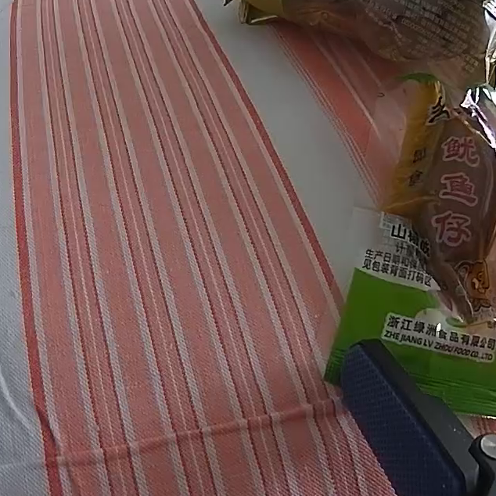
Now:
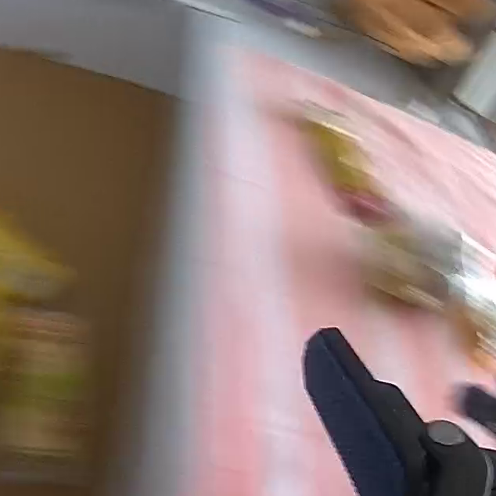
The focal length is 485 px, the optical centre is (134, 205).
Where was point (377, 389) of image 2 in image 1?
on the gripper
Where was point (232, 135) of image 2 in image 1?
out of view
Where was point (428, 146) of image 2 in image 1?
out of view
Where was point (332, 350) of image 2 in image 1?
on the gripper
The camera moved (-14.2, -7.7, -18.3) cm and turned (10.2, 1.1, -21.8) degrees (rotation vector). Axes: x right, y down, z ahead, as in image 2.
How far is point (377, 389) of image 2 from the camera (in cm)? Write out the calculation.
Match in image 1: it moves with the camera, so can't triangulate
Depth ≈ 7.6 cm
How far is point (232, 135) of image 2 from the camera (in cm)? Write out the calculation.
Match in image 1: out of view, so can't triangulate
Depth ≈ 46.9 cm
